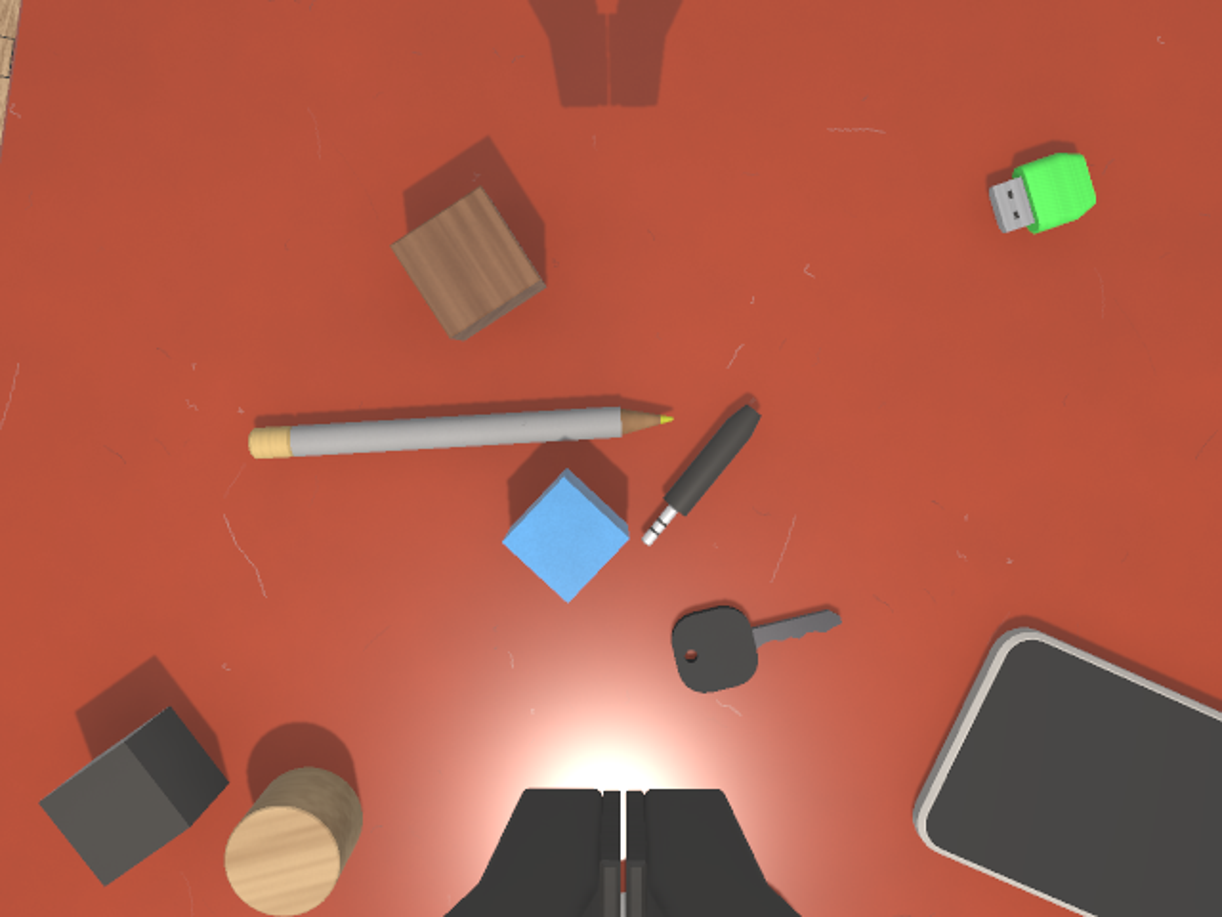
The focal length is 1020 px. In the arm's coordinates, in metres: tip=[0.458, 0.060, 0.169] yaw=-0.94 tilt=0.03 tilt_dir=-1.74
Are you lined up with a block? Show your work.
Block: at (568, 535)
Spot straight below the gripper: (611, 553)
Offset right in the image ~ -0.012 m
Offset up in the image ~ 0.005 m
Image right, in the arm's axes = (cos(yaw), sin(yaw)) = (cos(-0.94), sin(-0.94)) = (0.590, -0.808)
Image up, in the arm's axes = (-sin(yaw), cos(yaw)) = (0.808, 0.590)
Move = offset right * image right + offset up * image up = -0.012 * (0.590, -0.808) + 0.005 * (0.808, 0.590) = (-0.003, 0.013) m
Goal = tip + move = (0.458, 0.060) + (-0.003, 0.013) = (0.455, 0.073) m
Distance to move = sqrt((-0.003)**2 + 0.013**2) = 0.013 m
Lined up (within 0.02 m)? 0.013 < 0.02, so yes
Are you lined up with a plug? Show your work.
Plug: at (705, 469)
Spot straight below the gripper: (611, 553)
Offset right in the image ~ 0.028 m
Offset up in the image ~ 0.022 m
Image right, in the arm's axes = (cos(yaw), sin(yaw)) = (cos(-0.94), sin(-0.94)) = (0.590, -0.808)
Image up, in the arm's axes = (-sin(yaw), cos(yaw)) = (0.808, 0.590)
Move = offset right * image right + offset up * image up = 0.028 * (0.590, -0.808) + 0.022 * (0.808, 0.590) = (0.034, -0.010) m
Goal = tip + move = (0.458, 0.060) + (0.034, -0.010) = (0.492, 0.050) m
Distance to move = sqrt(0.034**2 + (-0.010)**2) = 0.035 m
Lined up (within 0.02 m)? 0.035 >= 0.02, so no
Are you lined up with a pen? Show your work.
Pen: at (449, 432)
Spot straight below the gripper: (611, 553)
Offset right in the image ~ -0.047 m
Offset up in the image ~ 0.033 m
Image right, in the arm's axes = (cos(yaw), sin(yaw)) = (cos(-0.94), sin(-0.94)) = (0.590, -0.808)
Image up, in the arm's axes = (-sin(yaw), cos(yaw)) = (0.808, 0.590)
Move = offset right * image right + offset up * image up = -0.047 * (0.590, -0.808) + 0.033 * (0.808, 0.590) = (-0.001, 0.057) m
Goal = tip + move = (0.458, 0.060) + (-0.001, 0.057) = (0.457, 0.117) m
Distance to move = sqrt((-0.001)**2 + 0.057**2) = 0.057 m
Lined up (within 0.02 m)? 0.057 >= 0.02, so no
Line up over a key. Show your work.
Key: at (732, 644)
Spot straight below the gripper: (611, 553)
Offset right in the image ~ 0.037 m
Offset up in the image ~ -0.034 m
Image right, in the arm's axes = (cos(yaw), sin(yaw)) = (cos(-0.94), sin(-0.94)) = (0.590, -0.808)
Image up, in the arm's axes = (-sin(yaw), cos(yaw)) = (0.808, 0.590)
Move = offset right * image right + offset up * image up = 0.037 * (0.590, -0.808) + (-0.034) * (0.808, 0.590) = (-0.006, -0.050) m
Goal = tip + move = (0.458, 0.060) + (-0.006, -0.050) = (0.452, 0.010) m
Distance to move = sqrt((-0.006)**2 + (-0.050)**2) = 0.050 m
Lined up before the move (within 0.02 m)? 0.050 >= 0.02, so no
